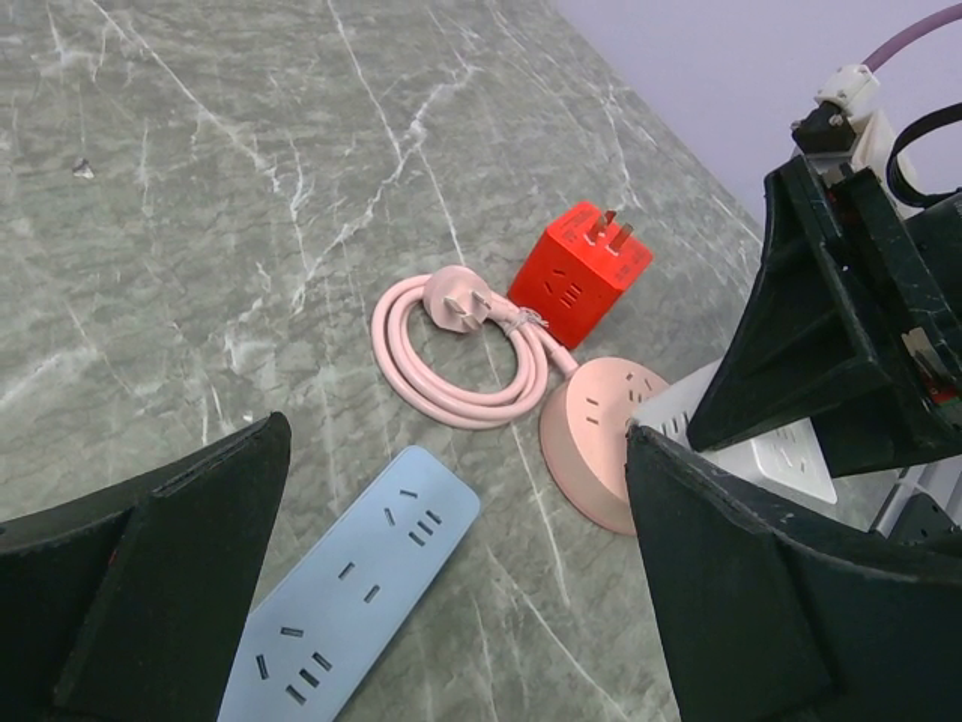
**Question:** Which side of the blue power strip is the plug on, left or right?
**Answer:** right

**Question:** If a tracker's offset is estimated x minus true x (rightward positive), and it put the estimate on the blue power strip when the truth was the plug, is the offset negative or positive?
**Answer:** negative

**Question:** Which of the blue power strip or the plug survives longer if the picture is cropped upward from its bottom?
**Answer:** the plug

**Question:** For which would a laser rangefinder at the camera measure a longer light flight time: the blue power strip or the plug?
**Answer:** the plug

